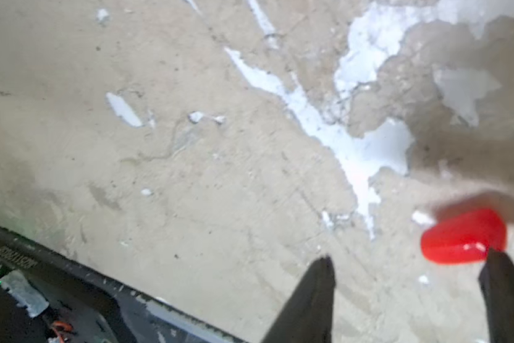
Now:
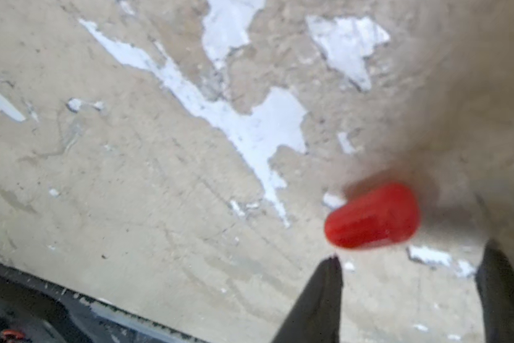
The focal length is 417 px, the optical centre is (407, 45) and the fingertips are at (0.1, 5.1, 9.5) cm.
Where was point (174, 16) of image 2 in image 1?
[314, 54]
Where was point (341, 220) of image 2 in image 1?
[426, 236]
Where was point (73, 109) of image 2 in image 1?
[193, 120]
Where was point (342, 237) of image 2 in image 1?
[424, 252]
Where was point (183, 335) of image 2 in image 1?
[235, 339]
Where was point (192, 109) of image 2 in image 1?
[308, 129]
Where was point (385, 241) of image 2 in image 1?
[464, 259]
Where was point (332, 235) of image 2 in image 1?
[416, 250]
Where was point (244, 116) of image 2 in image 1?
[355, 139]
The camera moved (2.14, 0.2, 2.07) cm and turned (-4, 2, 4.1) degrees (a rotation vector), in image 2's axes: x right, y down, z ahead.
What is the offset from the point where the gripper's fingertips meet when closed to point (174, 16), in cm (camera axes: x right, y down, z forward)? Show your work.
Same point in image 1: (314, 54)
Lens distortion: small
Without the rotation = (314, 54) rotated by (4, -2, -4.1) degrees = (298, 32)
Parallax in x = 298 - 174 = 124 px
Pixels from centre = 298 - 407 = -109 px
Depth = (focal length * move right - pixels from centre * move ahead) / parallax = (417 * 2.14 - (-109) * 2.07) / 124 = (892.38 - (-225.63)) / 124 = 1118.01 / 124 = 9.0 cm
Right of the camera = (x - centre x) * depth / focal length = (174 - 407) * 9.0 / 417 = -5.0 cm
Down from the camera = (y - centre y) * depth / focal length = (16 - 45) * 9.0 / 417 = -0.6 cm
Offset = (right, down, depth) - fingertips = (-5.0, -0.6, 9.0) - (0.1, 5.1, 9.5) = (-5.1, -5.7, -0.5) cm
Would closing now pinch that exact spot? no
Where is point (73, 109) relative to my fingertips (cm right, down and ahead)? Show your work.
Same point in image 1: (193, 120)
Lens distortion: small
Without the rotation = (193, 120) rotated by (4, -2, -4.1) degrees = (182, 107)
Parallax in x = 182 - 73 = 109 px
Pixels from centre = 182 - 407 = -225 px
Depth = (focal length * move right - pixels from centre * move ahead) / parallax = (417 * 2.14 - (-225) * 2.07) / 109 = (892.38 - (-465.75)) / 109 = 1358.13 / 109 = 12.5 cm
Right of the camera = (x - centre x) * depth / focal length = (73 - 407) * 12.5 / 417 = -10.0 cm
Down from the camera = (y - centre y) * depth / focal length = (109 - 45) * 12.5 / 417 = 1.9 cm
Offset = (right, down, depth) - fingertips = (-10.0, 1.9, 12.5) - (0.1, 5.1, 9.5) = (-10.1, -3.2, 3.0) cm
Would closing now pinch that exact spot? no
